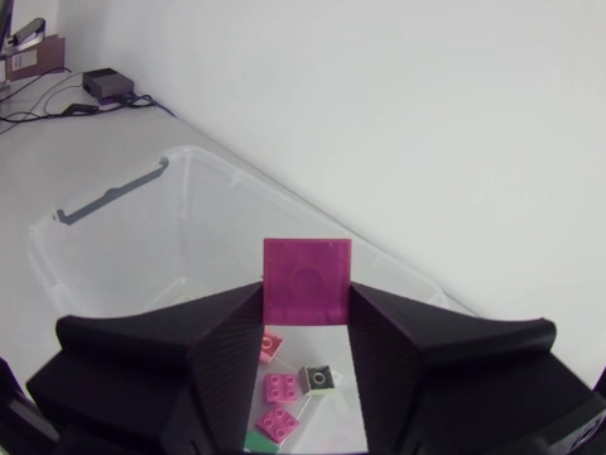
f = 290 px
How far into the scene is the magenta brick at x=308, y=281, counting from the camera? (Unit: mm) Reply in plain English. The camera sees the magenta brick at x=308, y=281 at a depth of 99 millimeters.
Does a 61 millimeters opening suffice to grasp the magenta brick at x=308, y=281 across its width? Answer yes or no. yes
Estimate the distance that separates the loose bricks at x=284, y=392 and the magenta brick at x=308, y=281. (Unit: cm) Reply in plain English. Taking depth into account, the loose bricks at x=284, y=392 and the magenta brick at x=308, y=281 are 22.8 centimeters apart.
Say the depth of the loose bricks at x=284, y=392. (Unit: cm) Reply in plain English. The loose bricks at x=284, y=392 sits 25.7 centimeters from the camera.
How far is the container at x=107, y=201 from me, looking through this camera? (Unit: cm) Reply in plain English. The distance between the lens and the container at x=107, y=201 is 20.0 centimeters.
